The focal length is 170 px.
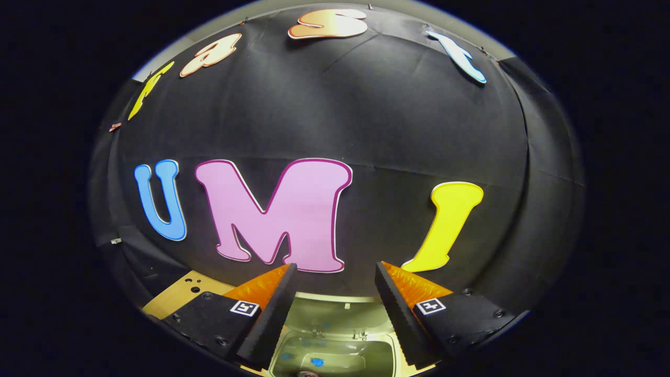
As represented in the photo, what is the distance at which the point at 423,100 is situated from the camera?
0.246 meters

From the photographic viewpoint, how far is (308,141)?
0.278 m

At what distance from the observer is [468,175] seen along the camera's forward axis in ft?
0.920

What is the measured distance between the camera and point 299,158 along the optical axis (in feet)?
0.937

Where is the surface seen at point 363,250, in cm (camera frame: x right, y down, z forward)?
(6.2, 14.3, 34.7)

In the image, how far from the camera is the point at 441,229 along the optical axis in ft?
1.052

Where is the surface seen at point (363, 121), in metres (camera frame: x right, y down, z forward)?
(0.049, -0.143, 0.266)

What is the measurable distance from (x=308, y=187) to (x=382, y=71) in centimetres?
30.0

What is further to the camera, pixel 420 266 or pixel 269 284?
pixel 420 266

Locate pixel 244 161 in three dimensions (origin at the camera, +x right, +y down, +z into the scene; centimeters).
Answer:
(-17.7, -7.1, 28.7)

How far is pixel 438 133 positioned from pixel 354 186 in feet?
0.683

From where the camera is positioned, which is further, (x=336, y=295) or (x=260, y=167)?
(x=336, y=295)

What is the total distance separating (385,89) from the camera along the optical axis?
24.5cm

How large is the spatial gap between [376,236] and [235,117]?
405 millimetres

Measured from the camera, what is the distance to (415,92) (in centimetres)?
24.2

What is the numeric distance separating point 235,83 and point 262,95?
9.7 centimetres

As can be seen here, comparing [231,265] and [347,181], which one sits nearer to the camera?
[347,181]

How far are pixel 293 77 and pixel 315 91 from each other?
0.064 metres

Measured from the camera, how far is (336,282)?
39.6 centimetres

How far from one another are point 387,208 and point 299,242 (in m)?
0.198

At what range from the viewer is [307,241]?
1.110ft

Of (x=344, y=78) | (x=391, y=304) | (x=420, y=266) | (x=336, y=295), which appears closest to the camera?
(x=391, y=304)

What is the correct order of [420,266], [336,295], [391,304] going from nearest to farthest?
1. [391,304]
2. [420,266]
3. [336,295]
